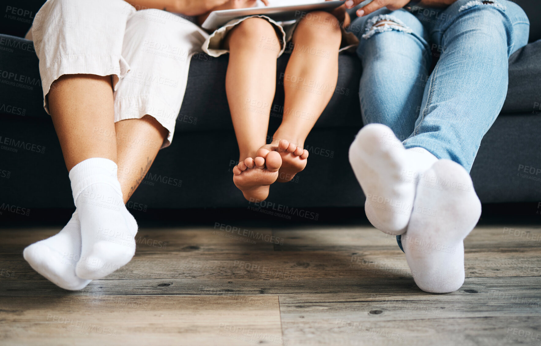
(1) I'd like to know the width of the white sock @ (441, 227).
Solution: To grasp the white sock @ (441, 227), the gripper must open about 0.097 m.
